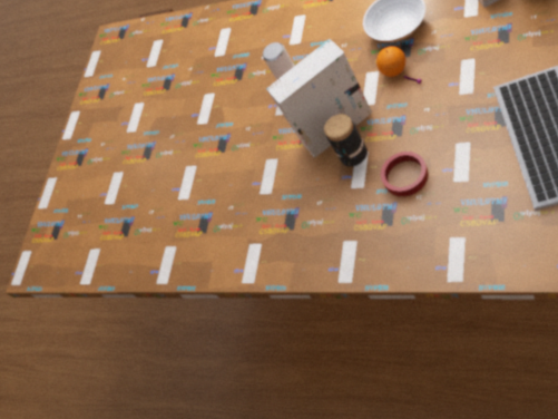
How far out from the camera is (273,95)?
1.418 meters

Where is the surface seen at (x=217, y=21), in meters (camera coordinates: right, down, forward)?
(-0.165, -0.506, 1.919)

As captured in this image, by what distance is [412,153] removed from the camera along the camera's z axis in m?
1.435

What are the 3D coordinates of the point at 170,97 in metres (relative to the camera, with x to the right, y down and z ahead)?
(-0.281, -0.291, 1.846)

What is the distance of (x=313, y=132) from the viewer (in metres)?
1.503

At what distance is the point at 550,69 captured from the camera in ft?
4.636

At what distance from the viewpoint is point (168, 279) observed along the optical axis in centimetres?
155.8

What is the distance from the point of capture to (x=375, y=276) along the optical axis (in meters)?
1.358

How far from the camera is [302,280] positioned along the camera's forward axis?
142.0 cm

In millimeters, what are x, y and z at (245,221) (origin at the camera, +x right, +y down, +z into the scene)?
(-74, 26, 1551)

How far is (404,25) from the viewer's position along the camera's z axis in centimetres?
164.0

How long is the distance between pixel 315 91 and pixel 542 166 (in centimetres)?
46.3

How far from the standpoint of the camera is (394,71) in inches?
60.99
